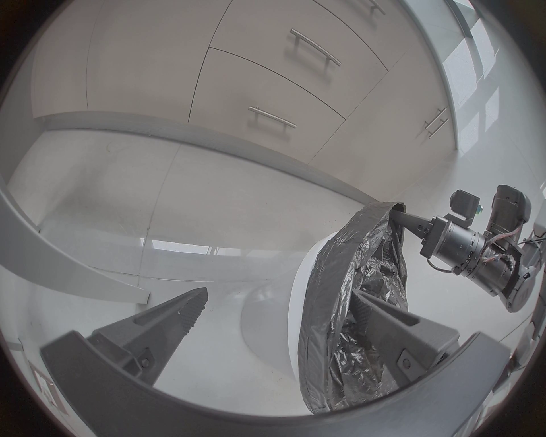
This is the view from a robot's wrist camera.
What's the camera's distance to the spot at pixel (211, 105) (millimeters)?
331 millimeters
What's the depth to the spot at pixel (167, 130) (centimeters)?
39.6 centimeters
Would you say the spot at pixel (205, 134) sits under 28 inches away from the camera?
yep
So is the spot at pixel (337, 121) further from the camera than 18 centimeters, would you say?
yep
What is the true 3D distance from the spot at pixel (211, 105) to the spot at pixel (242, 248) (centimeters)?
40.7 centimeters
